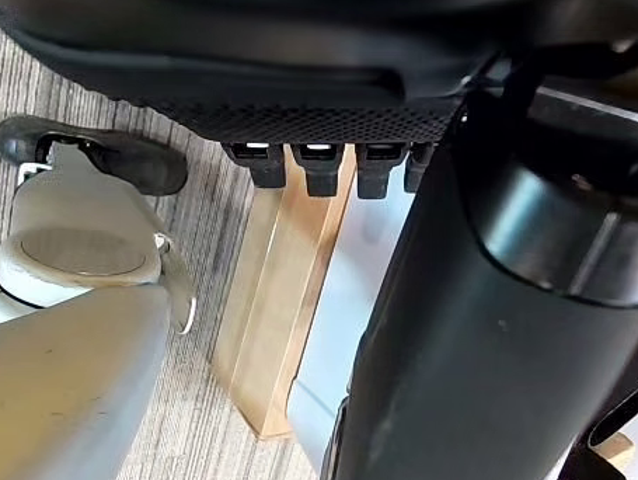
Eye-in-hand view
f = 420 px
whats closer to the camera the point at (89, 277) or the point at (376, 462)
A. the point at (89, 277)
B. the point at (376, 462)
B
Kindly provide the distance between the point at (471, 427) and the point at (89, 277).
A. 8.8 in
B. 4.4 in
A
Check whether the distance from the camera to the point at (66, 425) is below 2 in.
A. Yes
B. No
B
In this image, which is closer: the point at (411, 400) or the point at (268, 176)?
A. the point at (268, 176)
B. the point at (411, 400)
B
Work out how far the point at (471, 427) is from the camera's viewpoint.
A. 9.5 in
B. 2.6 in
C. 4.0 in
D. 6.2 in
B
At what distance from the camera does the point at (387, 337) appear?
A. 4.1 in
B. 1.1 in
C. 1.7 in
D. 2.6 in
D
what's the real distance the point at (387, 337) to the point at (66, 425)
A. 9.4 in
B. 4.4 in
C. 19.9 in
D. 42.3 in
B
